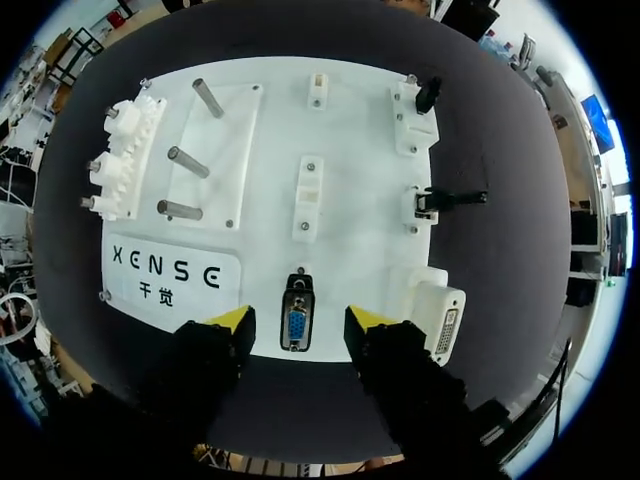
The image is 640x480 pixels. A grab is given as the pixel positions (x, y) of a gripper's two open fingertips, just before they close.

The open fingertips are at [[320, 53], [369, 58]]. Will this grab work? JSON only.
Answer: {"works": false, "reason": "misses"}

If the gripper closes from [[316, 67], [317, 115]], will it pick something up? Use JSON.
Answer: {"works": true}

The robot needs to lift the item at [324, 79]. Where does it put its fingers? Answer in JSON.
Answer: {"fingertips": [[296, 88], [340, 91]]}

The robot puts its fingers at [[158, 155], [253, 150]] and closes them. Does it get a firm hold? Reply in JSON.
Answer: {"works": true}

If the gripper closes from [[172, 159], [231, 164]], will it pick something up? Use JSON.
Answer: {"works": true}

